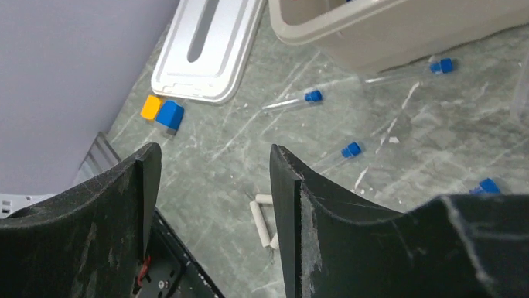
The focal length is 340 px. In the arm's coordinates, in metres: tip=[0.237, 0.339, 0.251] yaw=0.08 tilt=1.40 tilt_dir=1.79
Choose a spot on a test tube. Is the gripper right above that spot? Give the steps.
Test tube: pixel (312, 97)
Where the gripper would land: (385, 223)
Error right in the picture ≈ -0.050 m
Error up in the picture ≈ 0.148 m
Picture right, in the arm's axes = (cos(yaw), sin(yaw)) = (cos(0.08), sin(0.08)) = (0.997, 0.080)
Picture up, in the arm's axes = (-sin(yaw), cos(yaw)) = (-0.080, 0.997)
Move = error right × picture right + error up × picture up = -0.050 × (0.997, 0.080) + 0.148 × (-0.080, 0.997) = (-0.062, 0.144) m
Goal = tip + move = (0.237, 0.339) + (-0.062, 0.144) = (0.175, 0.483) m
Length of the move = √((-0.062)² + 0.144²) = 0.157 m
Lined up (within 0.02 m)? 0.157 ≥ 0.02, so no
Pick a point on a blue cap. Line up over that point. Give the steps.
Blue cap: pixel (444, 66)
Where the gripper would land: (385, 223)
Error right in the picture ≈ 0.086 m
Error up in the picture ≈ 0.134 m
Picture right, in the arm's axes = (cos(yaw), sin(yaw)) = (cos(0.08), sin(0.08)) = (0.997, 0.080)
Picture up, in the arm's axes = (-sin(yaw), cos(yaw)) = (-0.080, 0.997)
Move = error right × picture right + error up × picture up = 0.086 × (0.997, 0.080) + 0.134 × (-0.080, 0.997) = (0.075, 0.140) m
Goal = tip + move = (0.237, 0.339) + (0.075, 0.140) = (0.312, 0.479) m
Length of the move = √(0.075² + 0.140²) = 0.159 m
Lined up already (within 0.02 m)? 0.159 ≥ 0.02, so no
